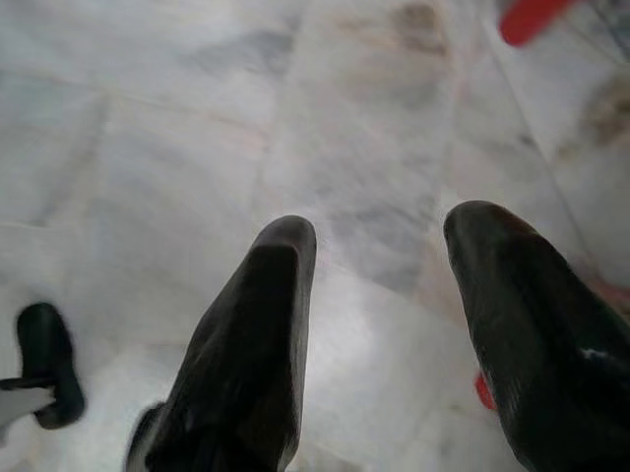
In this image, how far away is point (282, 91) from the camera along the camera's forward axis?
70.7cm

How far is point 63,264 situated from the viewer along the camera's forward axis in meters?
0.63

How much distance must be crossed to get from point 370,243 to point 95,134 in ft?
1.65

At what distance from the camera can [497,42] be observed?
0.79 meters

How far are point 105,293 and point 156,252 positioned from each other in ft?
0.33

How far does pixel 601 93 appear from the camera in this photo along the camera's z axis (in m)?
0.87

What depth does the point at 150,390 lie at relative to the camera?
0.63 meters

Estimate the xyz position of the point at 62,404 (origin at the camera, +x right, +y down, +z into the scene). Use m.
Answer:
(-0.381, 0.262, 0.595)

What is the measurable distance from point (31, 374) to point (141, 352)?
0.490 ft

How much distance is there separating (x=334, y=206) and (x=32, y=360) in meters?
0.53

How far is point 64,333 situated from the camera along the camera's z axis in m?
0.62

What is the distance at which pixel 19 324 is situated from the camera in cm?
60.4

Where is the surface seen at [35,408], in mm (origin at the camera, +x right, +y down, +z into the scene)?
(-399, 254, 566)

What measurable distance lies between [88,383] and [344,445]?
42.7cm

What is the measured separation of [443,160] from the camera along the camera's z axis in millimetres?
745

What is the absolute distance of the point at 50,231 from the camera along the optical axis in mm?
635

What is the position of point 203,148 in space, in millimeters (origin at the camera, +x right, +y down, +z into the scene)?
(-192, -142, 681)

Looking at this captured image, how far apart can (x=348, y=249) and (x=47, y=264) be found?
494mm
